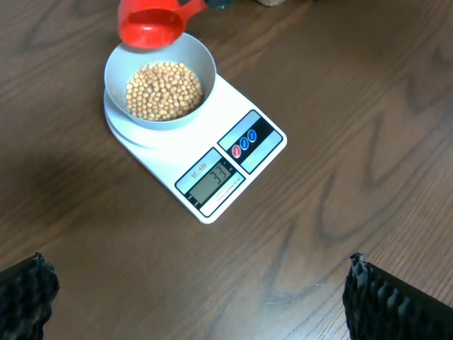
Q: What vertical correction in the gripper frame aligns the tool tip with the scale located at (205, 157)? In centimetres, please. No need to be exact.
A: The TCP, moving up or down in gripper coordinates to center on the scale located at (205, 157), needs to go 8 centimetres down.
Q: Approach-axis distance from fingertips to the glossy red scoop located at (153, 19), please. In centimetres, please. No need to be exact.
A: 25 centimetres or so.
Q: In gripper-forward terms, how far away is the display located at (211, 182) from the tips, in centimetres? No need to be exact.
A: 25 centimetres along the approach axis.
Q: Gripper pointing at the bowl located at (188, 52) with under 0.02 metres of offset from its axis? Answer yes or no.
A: No
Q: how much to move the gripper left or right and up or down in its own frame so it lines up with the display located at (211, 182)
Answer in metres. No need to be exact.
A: The sideways and vertical offset from the gripper's axis to the display located at (211, 182) is 0.01 metres to the right and 0.10 metres down.
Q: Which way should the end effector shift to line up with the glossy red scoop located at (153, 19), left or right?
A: I'm going with left.
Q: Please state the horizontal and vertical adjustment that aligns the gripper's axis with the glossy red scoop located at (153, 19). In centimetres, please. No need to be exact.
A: To center the glossy red scoop located at (153, 19) on the tool axis, the gripper moves 5 centimetres to the left and 7 centimetres up.
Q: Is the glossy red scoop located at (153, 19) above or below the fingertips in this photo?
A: In the photo, the glossy red scoop located at (153, 19) is above the fingertips.
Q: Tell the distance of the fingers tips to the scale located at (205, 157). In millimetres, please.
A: About 275 millimetres.
